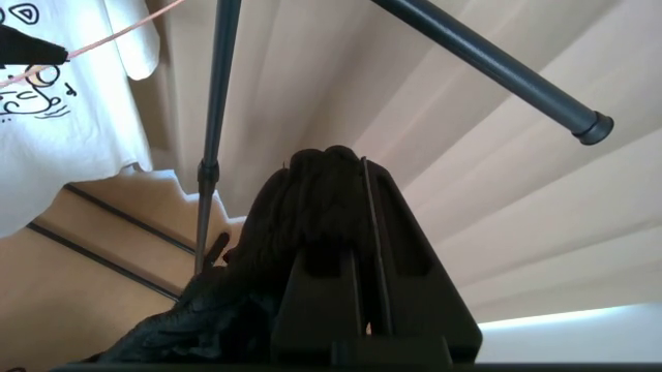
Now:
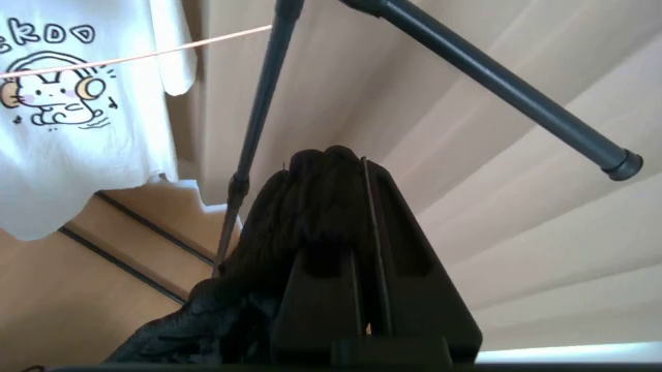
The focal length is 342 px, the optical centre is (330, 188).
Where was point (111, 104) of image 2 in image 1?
[68, 91]
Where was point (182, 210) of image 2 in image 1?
[161, 200]
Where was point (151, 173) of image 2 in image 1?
[123, 162]
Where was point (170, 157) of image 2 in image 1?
[141, 146]
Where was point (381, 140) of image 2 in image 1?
[357, 117]
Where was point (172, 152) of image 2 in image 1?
[143, 140]
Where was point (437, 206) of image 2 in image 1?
[417, 182]
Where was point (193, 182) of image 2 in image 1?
[171, 171]
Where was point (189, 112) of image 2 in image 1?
[157, 96]
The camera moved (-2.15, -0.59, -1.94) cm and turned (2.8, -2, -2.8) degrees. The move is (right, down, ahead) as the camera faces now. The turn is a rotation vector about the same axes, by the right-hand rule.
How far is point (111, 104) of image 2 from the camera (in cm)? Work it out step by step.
In image 1: (68, 91)
Lens distortion: small
Without the rotation = (68, 91) rotated by (-2.8, 2, 2.8) degrees = (94, 99)
Parallax in x = 94 - 111 = -17 px
Pixels from centre = 94 - 330 = -236 px
Depth = (focal length * move right - pixels from centre * move ahead) / parallax = (342 * (-2.15) - (-236) * (-1.94)) / (-17) = (-735.3 - 457.84) / (-17) = -1193.14 / (-17) = 70.2 cm
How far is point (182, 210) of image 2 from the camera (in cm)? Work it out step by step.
In image 1: (161, 200)
Lens distortion: small
Without the rotation = (161, 200) rotated by (-2.8, 2, 2.8) degrees = (174, 209)
Parallax in x = 174 - 182 = -8 px, too small to triangulate
Depth by eye: about 134.6 cm
